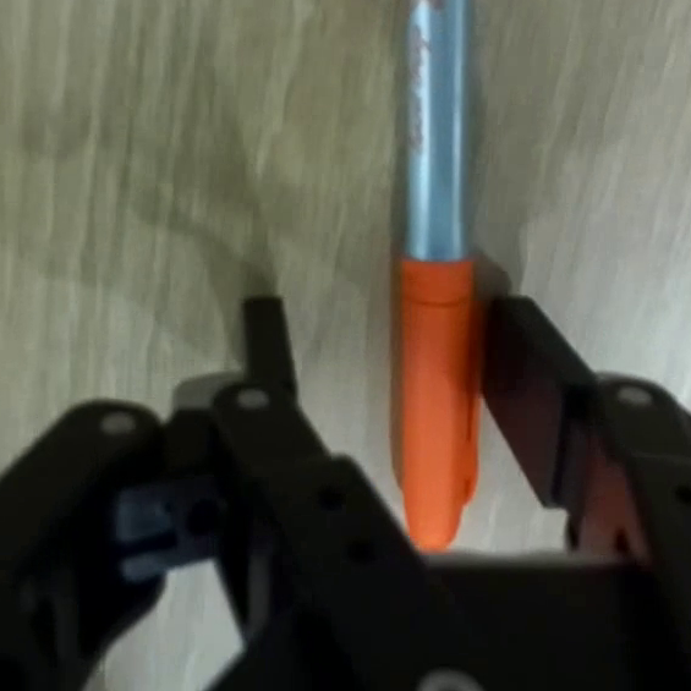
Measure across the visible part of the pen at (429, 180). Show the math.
True size ~ 1.0 cm
Opposite edges: (405, 180), (470, 180)
Size in pixels = 470 - 405 = 65 px
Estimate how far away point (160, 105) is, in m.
0.149
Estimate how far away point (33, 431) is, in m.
0.172
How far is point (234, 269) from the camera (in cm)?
16.0
